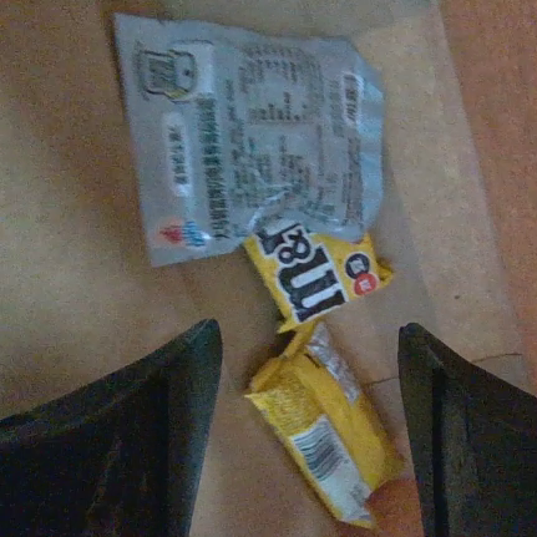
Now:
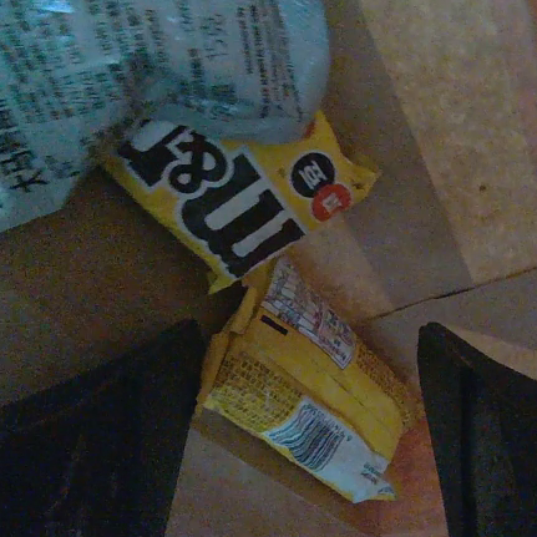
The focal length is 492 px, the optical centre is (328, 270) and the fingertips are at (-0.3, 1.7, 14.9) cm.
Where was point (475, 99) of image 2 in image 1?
[455, 241]
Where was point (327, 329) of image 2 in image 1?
[343, 374]
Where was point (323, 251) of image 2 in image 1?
[349, 323]
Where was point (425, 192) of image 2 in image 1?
[420, 292]
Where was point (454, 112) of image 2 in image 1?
[442, 247]
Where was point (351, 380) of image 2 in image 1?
[354, 415]
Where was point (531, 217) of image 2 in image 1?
[486, 321]
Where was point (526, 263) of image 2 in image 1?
[483, 354]
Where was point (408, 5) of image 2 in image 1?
[422, 186]
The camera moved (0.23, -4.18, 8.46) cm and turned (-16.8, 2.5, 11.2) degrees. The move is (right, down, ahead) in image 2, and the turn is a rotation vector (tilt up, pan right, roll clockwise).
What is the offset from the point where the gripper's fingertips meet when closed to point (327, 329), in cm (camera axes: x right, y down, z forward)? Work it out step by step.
Match in image 1: (343, 374)
Lens distortion: small
Without the rotation = (343, 374) rotated by (16.8, -2.5, -11.2) degrees = (327, 226)
Disparity in y = 226 − 329 = -103 px
Pixels from centre = 226 − 270 = -44 px
Depth = (focal length × move down − pixels from centre × move ahead) / disparity = (492 × (-4.18) − (-44) × 8.46) / (-103) = (-2056.56 − (-372.24)) / (-103) = -1684.32 / (-103) = 16.4 cm
Right of the camera = (x − centre x) × depth / focal length = (327 − 328) × 16.4 / 492 = 0.0 cm
Down from the camera = (y − centre y) × depth / focal length = (329 − 270) × 16.4 / 492 = 2.0 cm
From the fingertips = (right, down, depth) − fingertips = (0.0, 2.0, 16.4) − (-0.3, 1.7, 14.9) = (0.3, 0.3, 1.5) cm
Between the fingers? maybe
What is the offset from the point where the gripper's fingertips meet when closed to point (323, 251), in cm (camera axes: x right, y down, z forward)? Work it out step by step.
Match in image 1: (349, 323)
Lens distortion: small
Without the rotation = (349, 323) rotated by (16.8, -2.5, -11.2) degrees = (323, 175)
Disparity in y = 175 − 251 = -76 px
Pixels from centre = 175 − 270 = -95 px
Depth = (focal length × move down − pixels from centre × move ahead) / disparity = (492 × (-4.18) − (-95) × 8.46) / (-76) = (-2056.56 − (-803.7)) / (-76) = -1252.86 / (-76) = 16.5 cm
Right of the camera = (x − centre x) × depth / focal length = (323 − 328) × 16.5 / 492 = -0.2 cm
Down from the camera = (y − centre y) × depth / focal length = (251 − 270) × 16.5 / 492 = -0.6 cm
From the fingertips = (right, down, depth) − fingertips = (-0.2, -0.6, 16.5) − (-0.3, 1.7, 14.9) = (0.1, -2.3, 1.6) cm
Between the fingers? no
